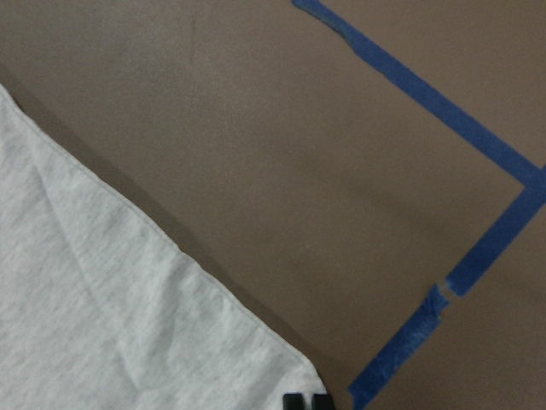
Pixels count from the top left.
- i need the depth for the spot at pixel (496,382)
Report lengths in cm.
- ~15.6 cm.
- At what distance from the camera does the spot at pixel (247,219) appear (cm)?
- ~18.0 cm.
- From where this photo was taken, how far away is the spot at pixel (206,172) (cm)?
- ~18.6 cm.
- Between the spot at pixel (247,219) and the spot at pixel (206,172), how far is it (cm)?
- ~3.0 cm.
